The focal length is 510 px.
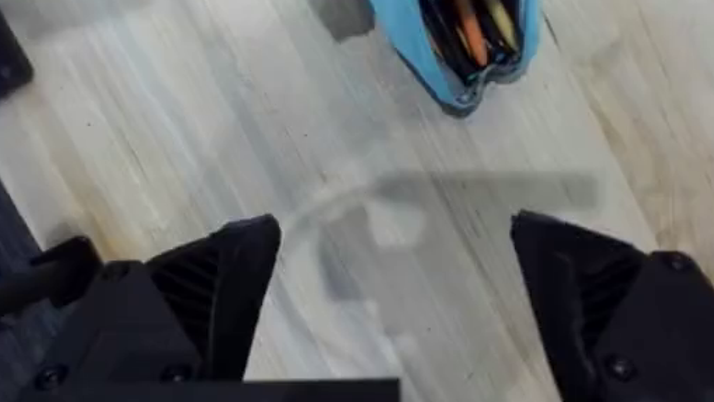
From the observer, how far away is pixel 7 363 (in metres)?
1.358

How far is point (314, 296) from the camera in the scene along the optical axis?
1.395 ft

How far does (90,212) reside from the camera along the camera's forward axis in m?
0.437

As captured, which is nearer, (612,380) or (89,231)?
(612,380)

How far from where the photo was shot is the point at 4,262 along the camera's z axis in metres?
1.336

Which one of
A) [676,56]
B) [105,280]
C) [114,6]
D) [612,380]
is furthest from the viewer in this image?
[114,6]

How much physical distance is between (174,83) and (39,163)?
5.16 inches

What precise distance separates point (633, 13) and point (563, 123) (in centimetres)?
9.8

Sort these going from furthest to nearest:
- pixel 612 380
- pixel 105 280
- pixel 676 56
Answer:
pixel 676 56 → pixel 105 280 → pixel 612 380

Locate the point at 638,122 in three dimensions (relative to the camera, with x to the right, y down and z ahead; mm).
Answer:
(218, -61, 382)

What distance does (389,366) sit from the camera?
425 millimetres

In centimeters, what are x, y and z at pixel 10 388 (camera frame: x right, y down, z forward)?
(-87.2, 47.5, 136.6)

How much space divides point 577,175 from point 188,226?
1.031 ft

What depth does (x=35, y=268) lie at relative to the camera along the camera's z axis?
41.6cm

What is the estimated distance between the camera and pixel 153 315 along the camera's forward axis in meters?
0.128

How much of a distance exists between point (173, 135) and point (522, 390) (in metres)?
0.352

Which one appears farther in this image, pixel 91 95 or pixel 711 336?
pixel 91 95

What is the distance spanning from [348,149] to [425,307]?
0.468ft

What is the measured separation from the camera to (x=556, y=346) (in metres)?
0.122

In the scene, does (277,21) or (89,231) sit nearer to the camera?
(277,21)

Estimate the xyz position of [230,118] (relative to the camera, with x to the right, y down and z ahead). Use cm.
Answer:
(-10.0, -6.6, 41.7)

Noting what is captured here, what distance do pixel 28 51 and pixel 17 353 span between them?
47.37 inches

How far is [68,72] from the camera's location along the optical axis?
0.427 metres
